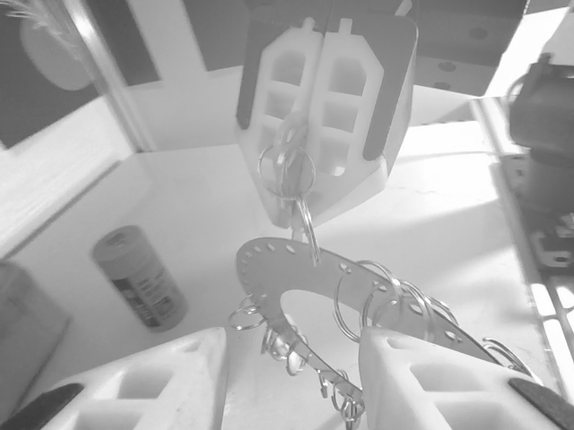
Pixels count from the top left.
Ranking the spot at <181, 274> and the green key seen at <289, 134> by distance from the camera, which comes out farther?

The spot at <181, 274>.

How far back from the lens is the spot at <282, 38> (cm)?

10.8 cm.

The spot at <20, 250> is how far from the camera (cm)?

Around 58.1 cm.

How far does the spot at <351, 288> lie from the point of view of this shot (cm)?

Around 10.8 cm.

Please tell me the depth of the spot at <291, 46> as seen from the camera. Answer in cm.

I'd say 10.8 cm.

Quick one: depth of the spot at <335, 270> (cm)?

I'd estimate 10.7 cm.

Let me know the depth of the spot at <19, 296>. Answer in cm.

I'd estimate 35.1 cm.

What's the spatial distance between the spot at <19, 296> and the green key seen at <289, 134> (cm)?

Just about 38.2 cm.

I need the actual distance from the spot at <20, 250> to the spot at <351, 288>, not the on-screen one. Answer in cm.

It comes to 66.5 cm.

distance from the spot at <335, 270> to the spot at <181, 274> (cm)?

35.9 cm or so.

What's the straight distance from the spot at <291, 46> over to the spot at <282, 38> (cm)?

It comes to 0.4 cm.

